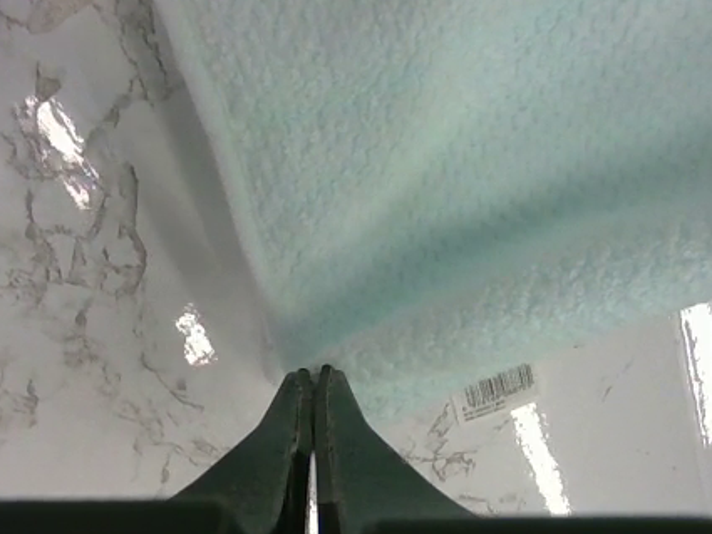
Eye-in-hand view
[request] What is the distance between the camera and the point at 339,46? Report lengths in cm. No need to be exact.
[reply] Approx. 15 centimeters
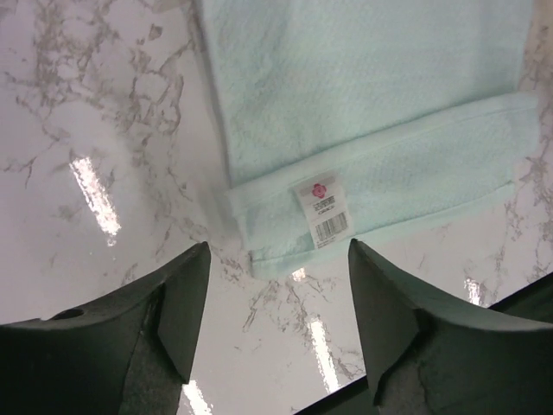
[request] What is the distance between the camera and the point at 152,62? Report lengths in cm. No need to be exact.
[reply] Approx. 18 centimeters
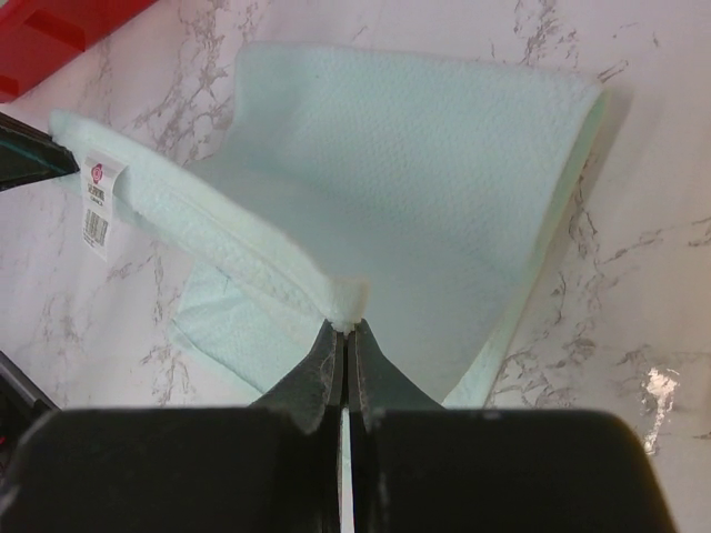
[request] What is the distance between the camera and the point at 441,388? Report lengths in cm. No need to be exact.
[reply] Approx. 21 centimeters
